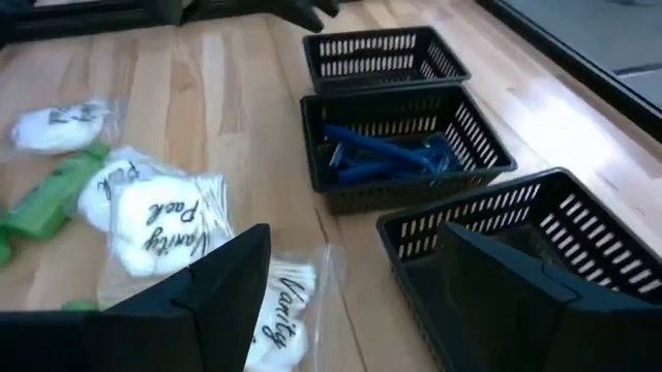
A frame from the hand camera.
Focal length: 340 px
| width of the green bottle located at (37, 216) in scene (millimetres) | 35 |
